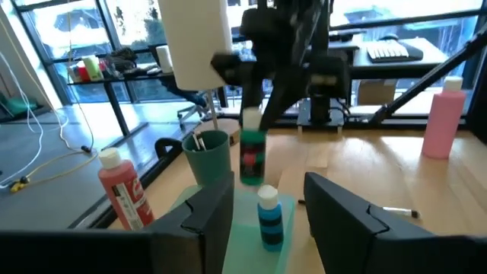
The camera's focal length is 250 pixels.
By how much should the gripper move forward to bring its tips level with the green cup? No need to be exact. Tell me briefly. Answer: Roughly 29 centimeters ahead of the tips.
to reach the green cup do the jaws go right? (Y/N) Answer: N.
